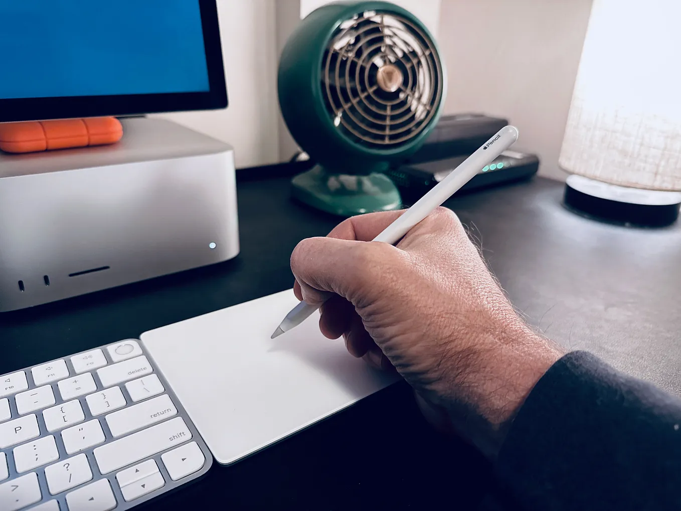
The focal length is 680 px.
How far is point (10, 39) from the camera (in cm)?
35.2
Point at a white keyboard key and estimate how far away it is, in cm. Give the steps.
Pixel: (142, 445)
Edges: (97, 462), (187, 427)
Apparent size = sqrt((187 - 97)**2 + (462 - 427)**2) = 97 px
Real size ~ 4.0 cm
Depth = focal length * real size / apparent size = 680 * 4.0 / 97 = 28.0 cm
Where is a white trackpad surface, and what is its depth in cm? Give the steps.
Pixel: (258, 373)
Edges: (157, 365), (392, 381)
Apparent size = sqrt((392 - 157)**2 + (381 - 365)**2) = 236 px
Real size ~ 11.3 cm
Depth = focal length * real size / apparent size = 680 * 11.3 / 236 = 32.6 cm
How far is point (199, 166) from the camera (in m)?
0.41
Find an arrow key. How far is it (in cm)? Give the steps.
Pixel: (142, 486)
Edges: (123, 495), (163, 478)
Apparent size = sqrt((163 - 123)**2 + (495 - 478)**2) = 43 px
Real size ~ 1.7 cm
Depth = focal length * real size / apparent size = 680 * 1.7 / 43 = 26.9 cm
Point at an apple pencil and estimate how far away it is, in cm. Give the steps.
Pixel: (422, 205)
Edges: (272, 336), (515, 128)
Apparent size = sqrt((515 - 272)**2 + (336 - 128)**2) = 320 px
Real size ~ 16.3 cm
Depth = focal length * real size / apparent size = 680 * 16.3 / 320 = 34.6 cm
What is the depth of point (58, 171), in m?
0.36
